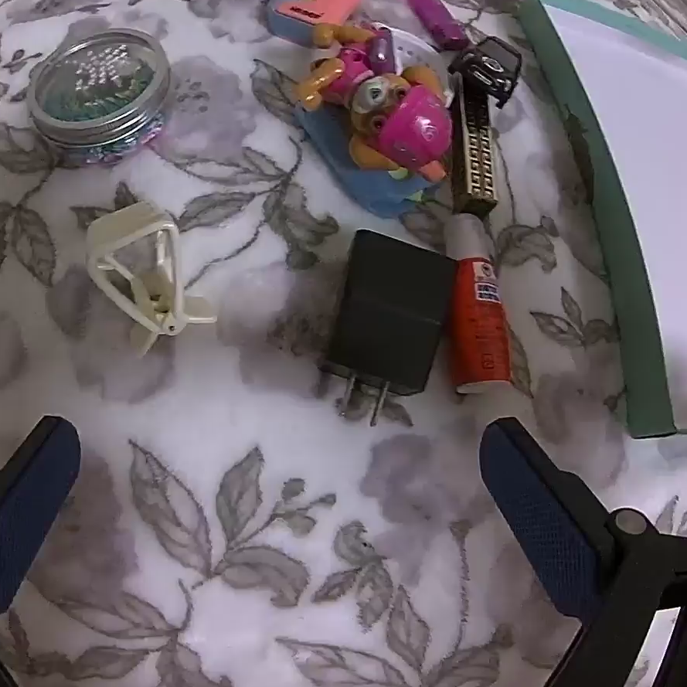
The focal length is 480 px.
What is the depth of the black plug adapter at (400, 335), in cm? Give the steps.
Actual size ≈ 3.8 cm
Edge pixels: (334, 319), (437, 345)
Size in the image = √((437 − 334)² + (345 − 319)²) = 106 px
Depth = focal length × actual size ÷ size in the image = 480 × 3.8 ÷ 106 = 17.2 cm
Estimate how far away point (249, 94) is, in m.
0.231
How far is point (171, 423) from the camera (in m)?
0.174
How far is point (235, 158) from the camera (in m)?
0.216
